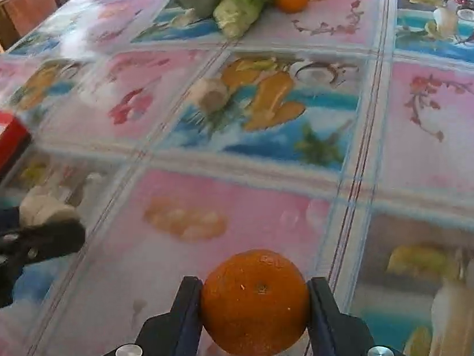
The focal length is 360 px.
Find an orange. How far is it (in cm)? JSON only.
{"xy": [254, 302], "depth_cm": 10.2}
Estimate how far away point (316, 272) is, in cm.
16.5
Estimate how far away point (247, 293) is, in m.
0.103
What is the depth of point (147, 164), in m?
0.231
